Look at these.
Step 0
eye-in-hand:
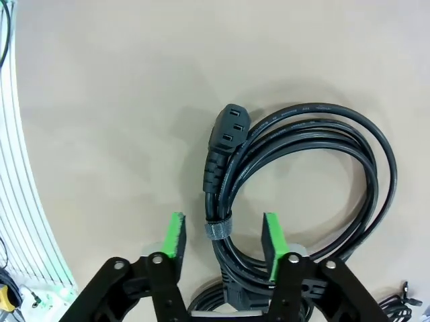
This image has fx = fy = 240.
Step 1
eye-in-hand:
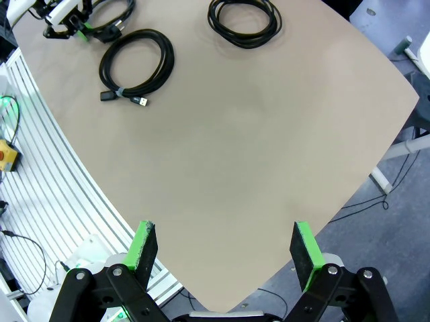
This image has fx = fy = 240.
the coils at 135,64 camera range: 420 millimetres
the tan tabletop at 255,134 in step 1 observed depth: 390 millimetres
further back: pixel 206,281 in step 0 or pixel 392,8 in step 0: pixel 206,281 in step 0
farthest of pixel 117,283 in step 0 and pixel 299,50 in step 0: pixel 299,50 in step 0
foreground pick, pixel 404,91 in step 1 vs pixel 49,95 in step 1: pixel 404,91 in step 1
